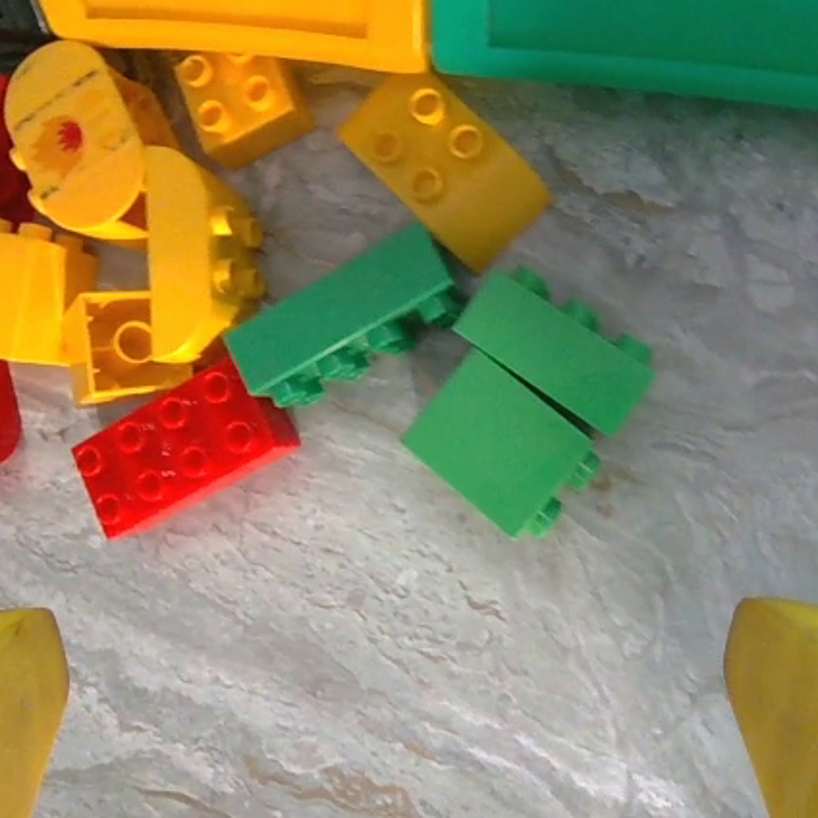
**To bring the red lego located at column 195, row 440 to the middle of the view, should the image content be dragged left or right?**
right

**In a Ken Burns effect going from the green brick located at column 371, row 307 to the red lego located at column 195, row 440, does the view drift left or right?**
left

